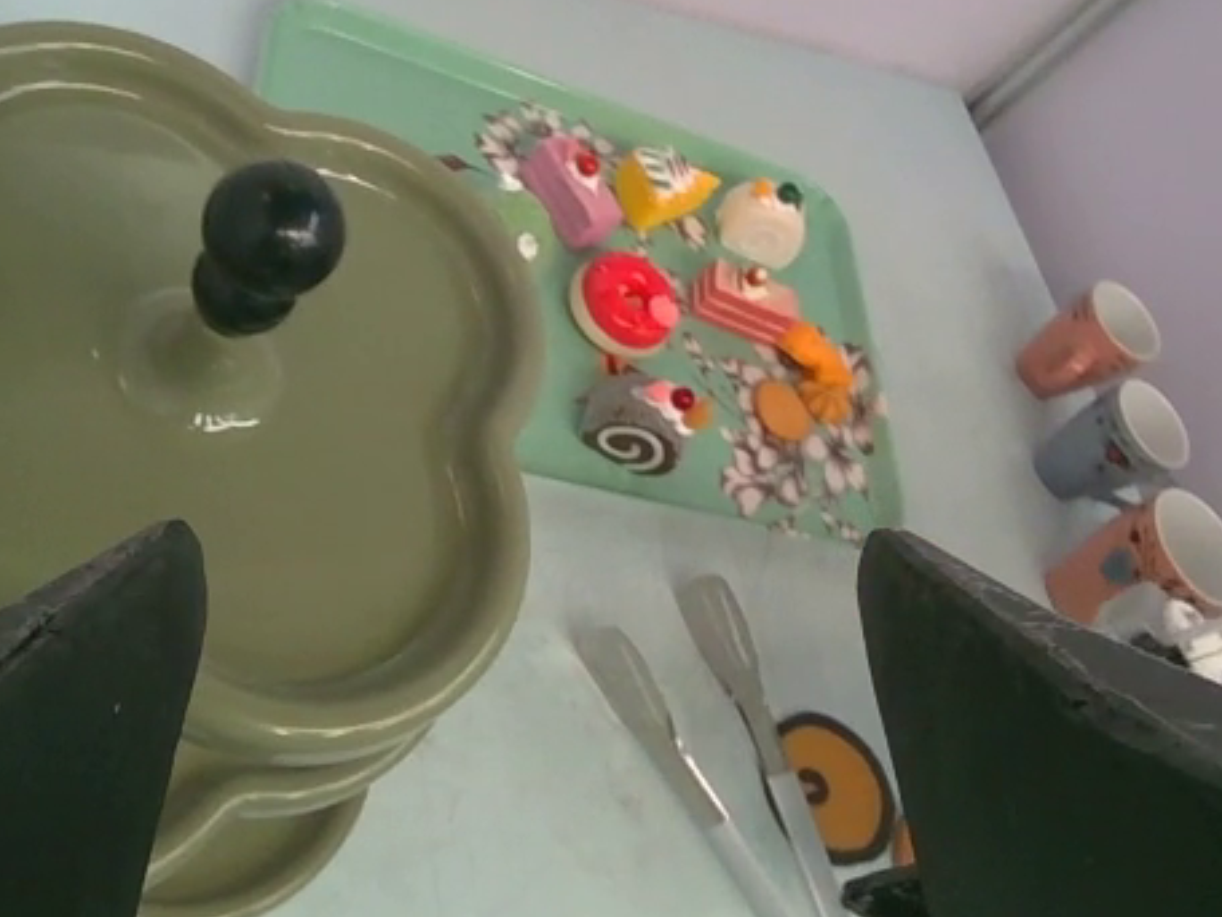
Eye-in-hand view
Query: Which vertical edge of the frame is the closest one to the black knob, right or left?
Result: left
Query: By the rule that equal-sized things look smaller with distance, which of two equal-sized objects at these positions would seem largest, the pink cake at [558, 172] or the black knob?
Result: the black knob
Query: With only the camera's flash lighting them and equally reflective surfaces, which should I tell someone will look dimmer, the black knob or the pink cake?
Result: the pink cake
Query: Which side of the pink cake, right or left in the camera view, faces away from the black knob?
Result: right
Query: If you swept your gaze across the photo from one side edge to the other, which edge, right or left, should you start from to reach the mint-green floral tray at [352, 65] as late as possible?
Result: right
